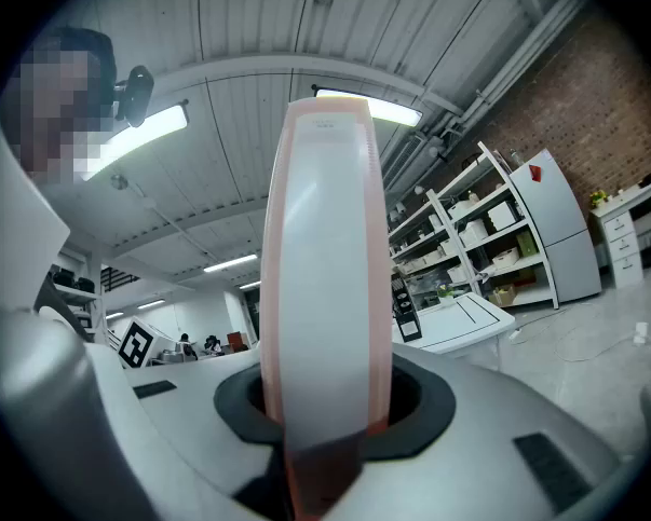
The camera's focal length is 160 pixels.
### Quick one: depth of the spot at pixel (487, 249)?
193.9cm

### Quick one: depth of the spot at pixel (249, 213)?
251.1cm

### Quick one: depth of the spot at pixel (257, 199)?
255.3cm

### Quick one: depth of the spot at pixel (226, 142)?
145.9cm

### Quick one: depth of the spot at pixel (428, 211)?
254.9cm

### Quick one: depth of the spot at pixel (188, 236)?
266.0cm

